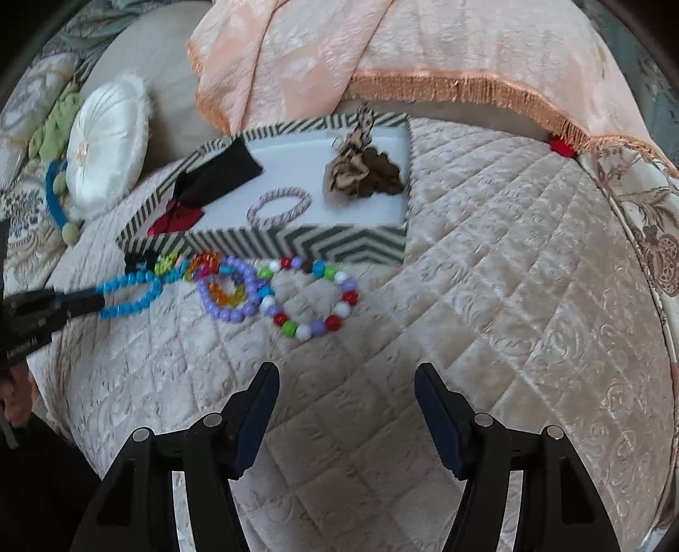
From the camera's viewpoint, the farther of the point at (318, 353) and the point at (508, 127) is the point at (508, 127).
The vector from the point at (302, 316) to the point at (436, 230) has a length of 12.1 centimeters.
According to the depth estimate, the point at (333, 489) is 10.4 centimeters from the camera.
